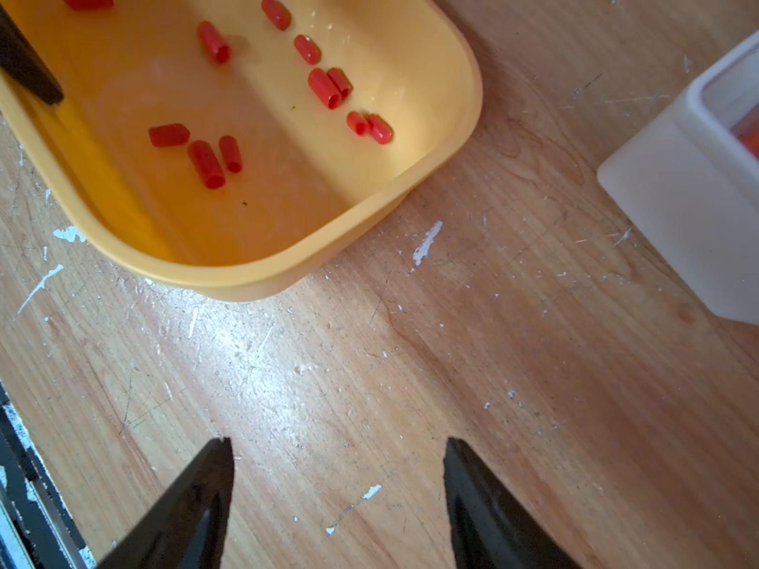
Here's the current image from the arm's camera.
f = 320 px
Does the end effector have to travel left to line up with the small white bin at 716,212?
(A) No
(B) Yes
(A) No

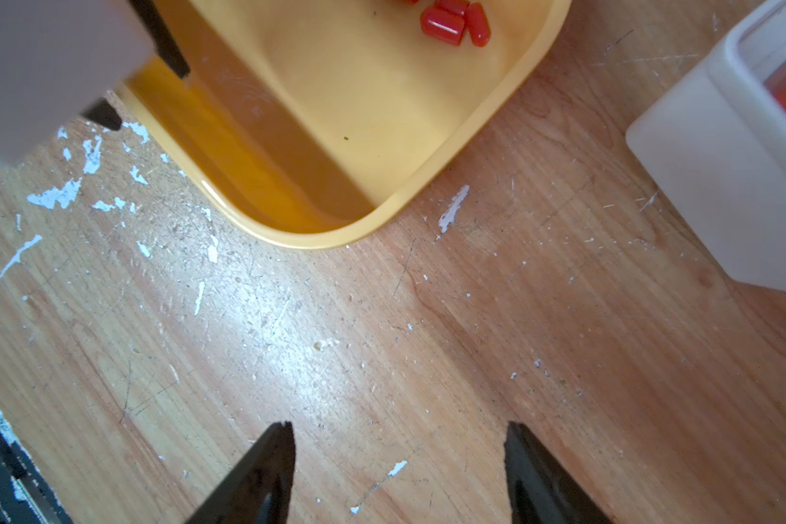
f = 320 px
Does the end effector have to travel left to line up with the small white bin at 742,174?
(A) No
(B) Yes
(A) No

